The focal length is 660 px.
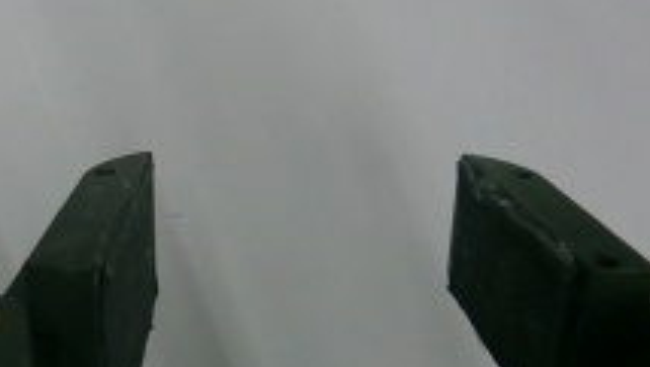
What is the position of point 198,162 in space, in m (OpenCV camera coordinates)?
(-0.031, -0.005, 0.157)

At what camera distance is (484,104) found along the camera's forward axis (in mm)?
194

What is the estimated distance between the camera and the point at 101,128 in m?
0.150

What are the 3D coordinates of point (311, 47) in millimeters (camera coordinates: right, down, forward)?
(-4, -36, 176)

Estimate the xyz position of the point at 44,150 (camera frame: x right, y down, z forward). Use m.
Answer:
(-0.064, -0.008, 0.144)

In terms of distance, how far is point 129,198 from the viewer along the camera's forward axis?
84mm

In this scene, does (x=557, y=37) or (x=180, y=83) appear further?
(x=557, y=37)

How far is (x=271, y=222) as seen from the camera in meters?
0.162

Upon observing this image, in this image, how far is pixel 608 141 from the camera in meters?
0.209

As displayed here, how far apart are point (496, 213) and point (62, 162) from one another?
0.324ft

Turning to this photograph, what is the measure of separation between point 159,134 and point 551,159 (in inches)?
4.46

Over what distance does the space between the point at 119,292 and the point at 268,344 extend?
8.4 centimetres

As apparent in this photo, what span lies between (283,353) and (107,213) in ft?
0.285

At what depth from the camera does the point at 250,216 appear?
0.160 metres

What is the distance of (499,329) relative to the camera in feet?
0.298

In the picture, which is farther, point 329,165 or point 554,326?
point 329,165

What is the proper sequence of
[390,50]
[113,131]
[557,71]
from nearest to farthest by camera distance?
1. [113,131]
2. [390,50]
3. [557,71]

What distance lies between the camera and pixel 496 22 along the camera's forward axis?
7.95 inches

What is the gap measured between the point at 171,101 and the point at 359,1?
62 mm

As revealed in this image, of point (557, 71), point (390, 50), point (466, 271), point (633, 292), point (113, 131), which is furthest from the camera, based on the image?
point (557, 71)

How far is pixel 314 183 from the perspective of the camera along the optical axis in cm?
16.8

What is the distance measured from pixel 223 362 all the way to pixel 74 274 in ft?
0.292

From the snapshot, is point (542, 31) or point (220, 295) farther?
point (542, 31)
